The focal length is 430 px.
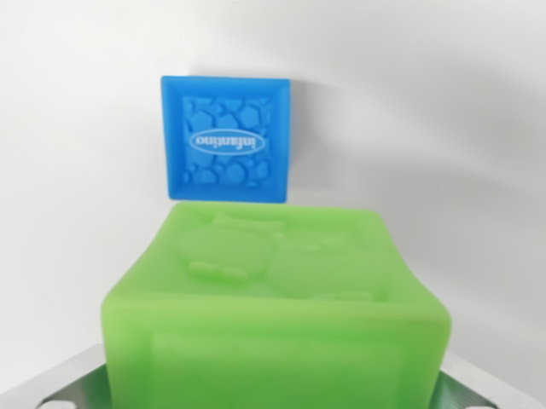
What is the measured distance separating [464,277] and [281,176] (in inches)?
5.41

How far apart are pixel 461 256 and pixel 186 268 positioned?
22.1cm

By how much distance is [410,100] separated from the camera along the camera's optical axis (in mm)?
228

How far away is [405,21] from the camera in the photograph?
0.713 feet

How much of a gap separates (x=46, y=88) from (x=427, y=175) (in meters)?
0.210

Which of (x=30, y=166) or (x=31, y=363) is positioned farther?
(x=31, y=363)

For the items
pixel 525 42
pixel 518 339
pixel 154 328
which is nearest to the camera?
pixel 154 328

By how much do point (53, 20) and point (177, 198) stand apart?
0.383 ft

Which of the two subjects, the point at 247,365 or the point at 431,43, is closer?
the point at 247,365

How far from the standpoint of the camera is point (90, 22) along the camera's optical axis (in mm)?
220

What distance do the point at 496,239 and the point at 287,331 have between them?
0.225 metres

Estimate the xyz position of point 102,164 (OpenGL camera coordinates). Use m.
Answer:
(-0.098, 0.023, -0.240)

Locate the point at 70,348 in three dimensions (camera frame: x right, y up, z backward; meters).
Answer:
(-0.131, -0.089, -0.273)

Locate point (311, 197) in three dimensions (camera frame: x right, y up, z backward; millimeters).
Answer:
(18, 5, -243)

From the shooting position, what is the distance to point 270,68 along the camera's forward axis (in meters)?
0.225

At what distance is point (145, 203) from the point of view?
24.6cm

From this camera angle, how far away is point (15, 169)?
241 millimetres

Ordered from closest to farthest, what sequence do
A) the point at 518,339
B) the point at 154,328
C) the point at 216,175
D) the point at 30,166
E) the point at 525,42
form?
the point at 154,328 < the point at 216,175 < the point at 525,42 < the point at 30,166 < the point at 518,339

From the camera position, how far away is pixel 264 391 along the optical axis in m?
0.065

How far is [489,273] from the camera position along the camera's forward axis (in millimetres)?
255

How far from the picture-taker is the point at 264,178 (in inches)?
7.54

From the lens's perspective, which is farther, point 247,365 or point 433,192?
point 433,192

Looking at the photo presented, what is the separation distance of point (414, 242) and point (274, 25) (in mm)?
142
